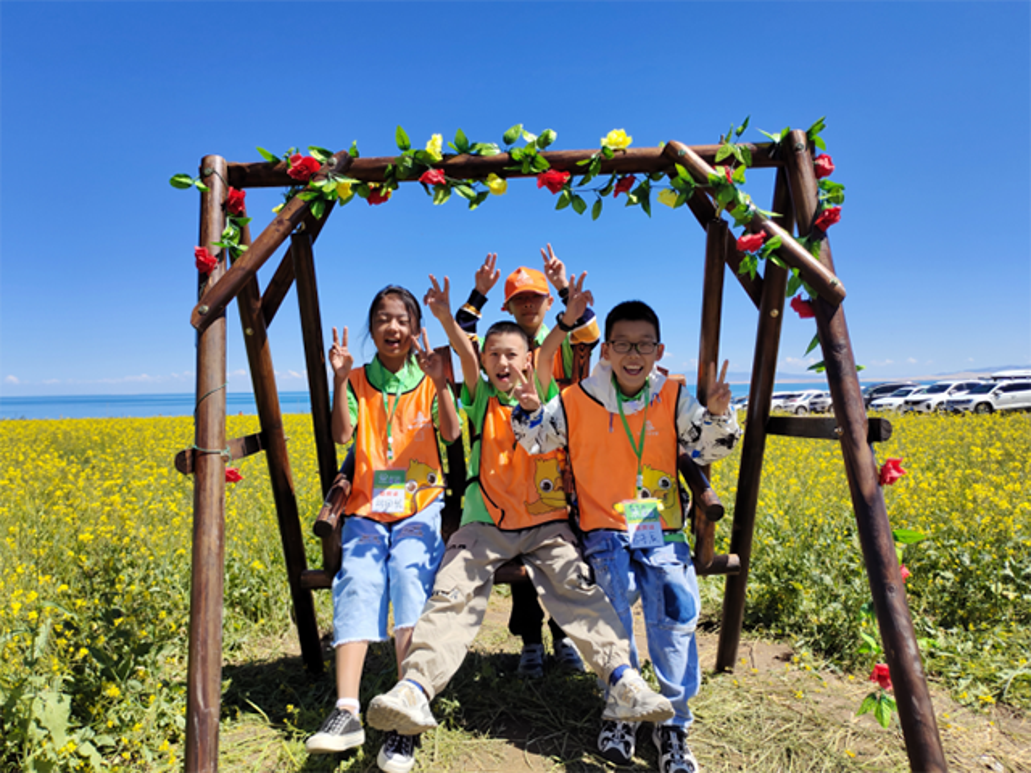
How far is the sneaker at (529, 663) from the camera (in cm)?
321.7
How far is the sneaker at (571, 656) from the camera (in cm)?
335.4
